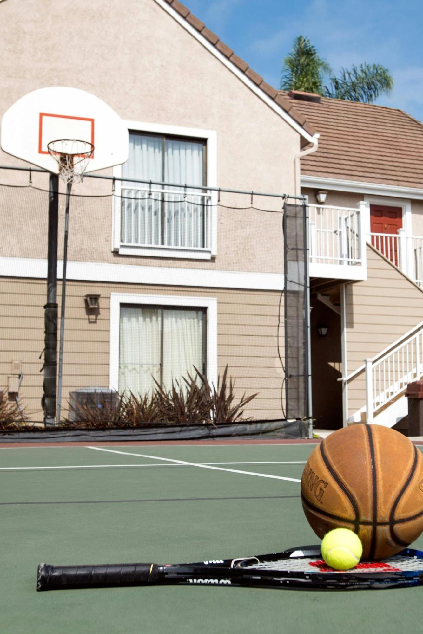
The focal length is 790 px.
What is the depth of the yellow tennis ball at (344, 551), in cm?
287.5
